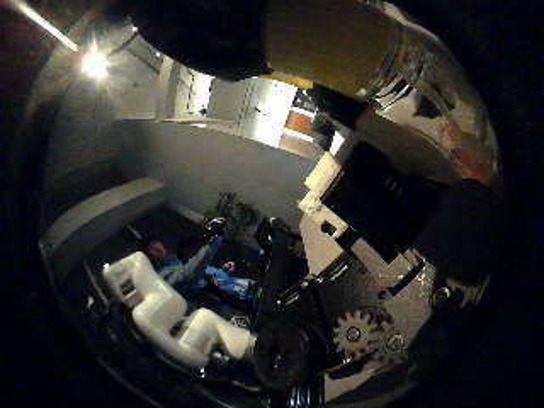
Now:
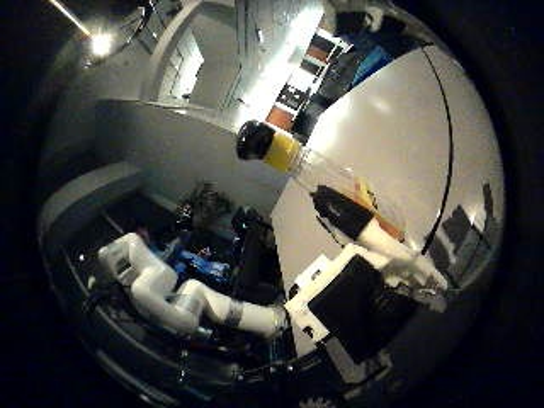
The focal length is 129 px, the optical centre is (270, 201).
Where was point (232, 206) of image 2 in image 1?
[257, 216]
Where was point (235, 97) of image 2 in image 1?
[251, 107]
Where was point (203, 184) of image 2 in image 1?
[227, 195]
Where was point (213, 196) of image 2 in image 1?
[238, 206]
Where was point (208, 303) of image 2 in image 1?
[220, 339]
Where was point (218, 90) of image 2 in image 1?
[233, 103]
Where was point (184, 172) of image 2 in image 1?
[208, 185]
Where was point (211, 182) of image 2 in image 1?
[236, 193]
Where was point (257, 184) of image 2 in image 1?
[282, 191]
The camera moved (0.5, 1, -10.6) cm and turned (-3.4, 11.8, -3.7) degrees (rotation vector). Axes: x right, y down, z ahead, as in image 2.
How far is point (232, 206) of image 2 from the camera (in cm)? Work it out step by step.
Match in image 1: (257, 216)
Lens distortion: small
Without the rotation = (257, 216) rotated by (3.4, -11.8, 3.7) degrees = (229, 207)
Shift in x = 229 - 232 = -3 px, too small to triangulate
Depth ≈ 222.9 cm
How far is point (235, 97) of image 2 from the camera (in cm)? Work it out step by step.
Match in image 1: (251, 107)
Lens distortion: too large to triangulate
Depth ≈ 357.6 cm
